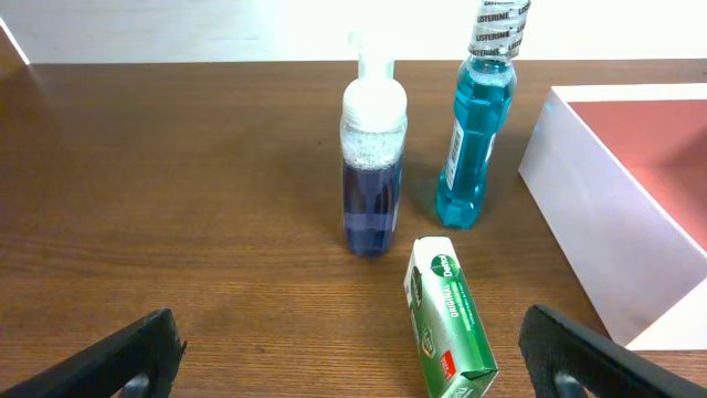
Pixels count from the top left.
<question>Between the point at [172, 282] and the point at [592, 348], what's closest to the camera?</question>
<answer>The point at [592, 348].</answer>
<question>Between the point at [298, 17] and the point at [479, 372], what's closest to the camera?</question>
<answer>The point at [479, 372].</answer>
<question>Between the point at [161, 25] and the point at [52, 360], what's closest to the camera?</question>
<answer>The point at [52, 360].</answer>
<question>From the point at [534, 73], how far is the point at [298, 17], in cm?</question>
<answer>~36.8cm.</answer>
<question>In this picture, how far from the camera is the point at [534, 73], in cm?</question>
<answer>~54.2cm.</answer>
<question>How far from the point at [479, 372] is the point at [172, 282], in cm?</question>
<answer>~22.9cm.</answer>
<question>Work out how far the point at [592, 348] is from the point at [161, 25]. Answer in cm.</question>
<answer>~66.9cm.</answer>
